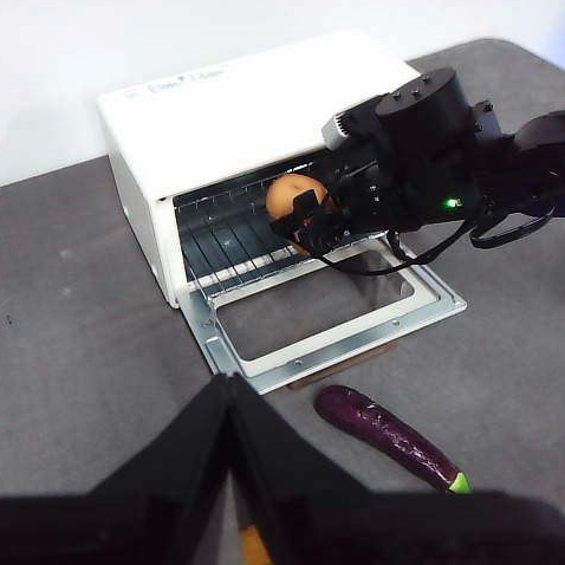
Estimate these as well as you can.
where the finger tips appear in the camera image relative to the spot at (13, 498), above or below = above
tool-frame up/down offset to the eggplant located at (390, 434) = 24.8cm down
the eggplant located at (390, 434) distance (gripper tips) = 44.0cm
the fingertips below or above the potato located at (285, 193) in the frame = below
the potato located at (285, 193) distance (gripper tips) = 43.5cm
